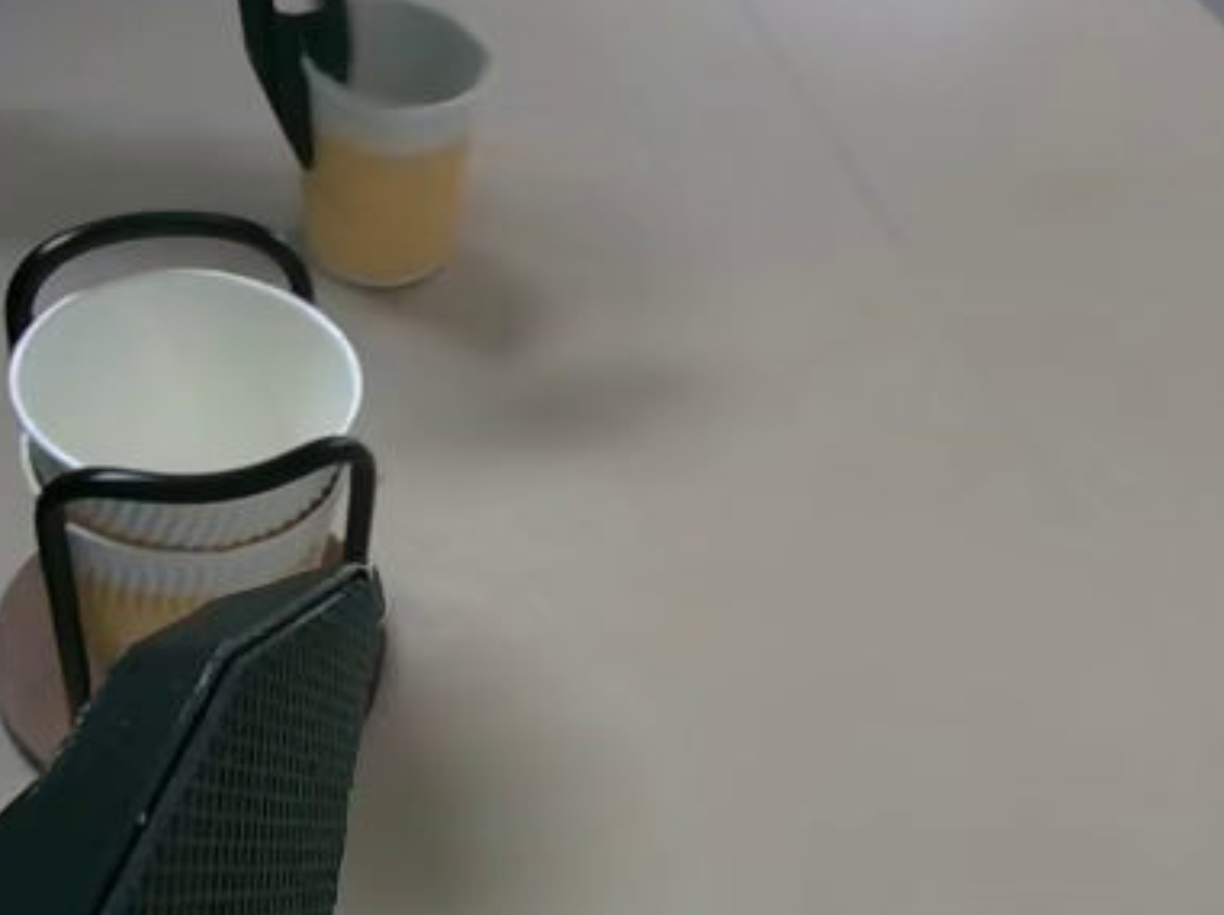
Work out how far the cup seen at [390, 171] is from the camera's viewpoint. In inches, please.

16.9

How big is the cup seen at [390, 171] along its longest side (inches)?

4.0

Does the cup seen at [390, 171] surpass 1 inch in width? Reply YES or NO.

YES.

